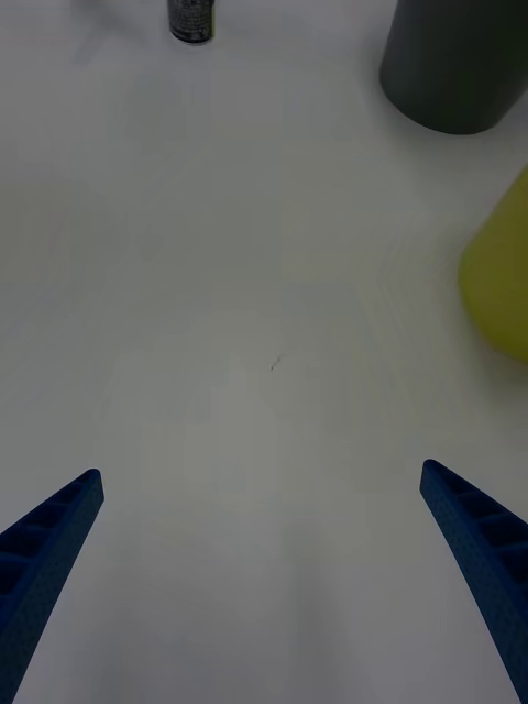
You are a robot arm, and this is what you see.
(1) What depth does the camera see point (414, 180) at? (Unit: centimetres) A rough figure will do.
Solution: Roughly 46 centimeters.
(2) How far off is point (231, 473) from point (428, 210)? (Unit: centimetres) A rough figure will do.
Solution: Around 33 centimeters, point to point.
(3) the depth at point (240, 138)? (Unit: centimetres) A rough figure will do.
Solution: Roughly 45 centimeters from the viewpoint.
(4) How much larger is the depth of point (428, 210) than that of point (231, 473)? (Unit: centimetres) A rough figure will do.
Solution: Point (428, 210) sits 13 centimeters further back.
